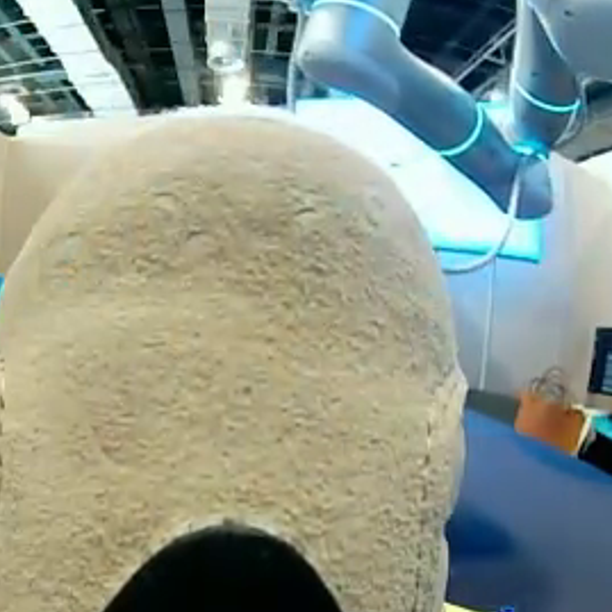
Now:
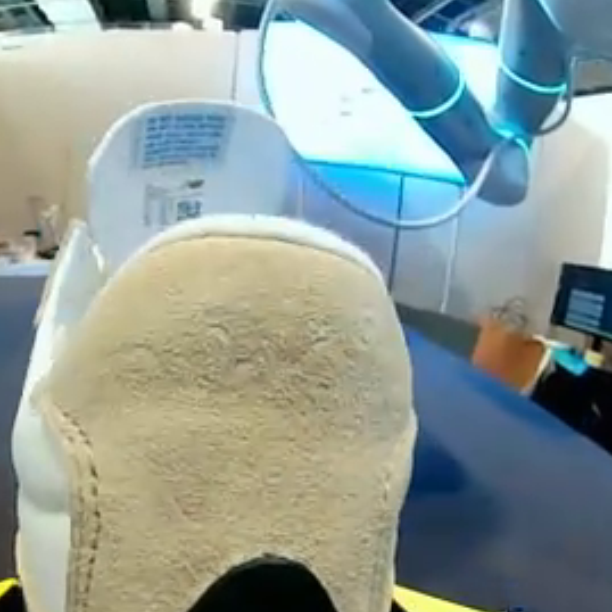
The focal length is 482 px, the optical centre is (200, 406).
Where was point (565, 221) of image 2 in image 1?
[596, 286]
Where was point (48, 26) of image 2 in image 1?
[87, 111]
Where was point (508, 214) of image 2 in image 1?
[541, 282]
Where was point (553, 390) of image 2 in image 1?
[596, 454]
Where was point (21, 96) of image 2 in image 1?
[60, 179]
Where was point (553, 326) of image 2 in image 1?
[592, 394]
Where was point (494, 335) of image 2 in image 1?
[534, 407]
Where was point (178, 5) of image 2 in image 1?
[211, 91]
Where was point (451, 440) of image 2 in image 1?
[498, 501]
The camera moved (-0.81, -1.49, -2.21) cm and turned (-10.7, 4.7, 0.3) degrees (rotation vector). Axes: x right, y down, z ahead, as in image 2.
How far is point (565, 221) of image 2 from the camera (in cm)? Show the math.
Same point in image 1: (596, 286)
Lens distortion: too large to triangulate
Depth by eye ≈ 186.7 cm
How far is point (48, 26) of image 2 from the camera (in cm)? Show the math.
Same point in image 1: (87, 111)
Lens distortion: too large to triangulate
Depth by eye ≈ 442.5 cm
